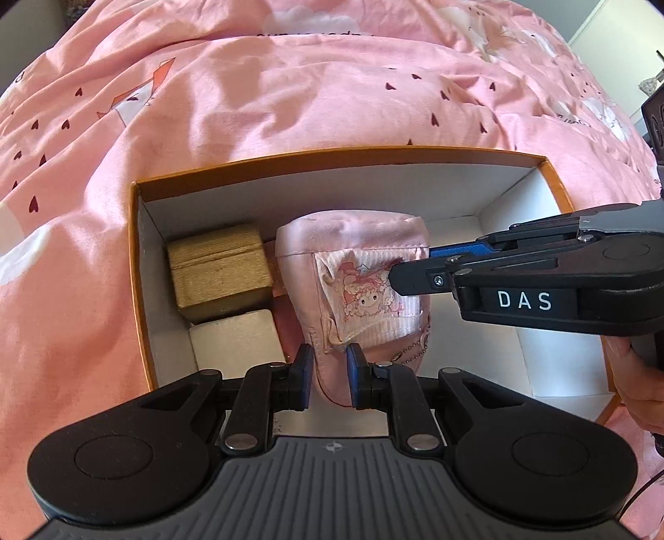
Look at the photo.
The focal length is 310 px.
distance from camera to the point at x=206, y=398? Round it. approx. 8 cm
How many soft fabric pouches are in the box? There is one soft fabric pouch in the box.
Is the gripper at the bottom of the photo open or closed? The gripper is open, with a gap between its two fingers.
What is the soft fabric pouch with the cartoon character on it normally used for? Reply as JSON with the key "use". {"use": "holding and carrying small items"}
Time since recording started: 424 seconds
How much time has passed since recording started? 424 seconds
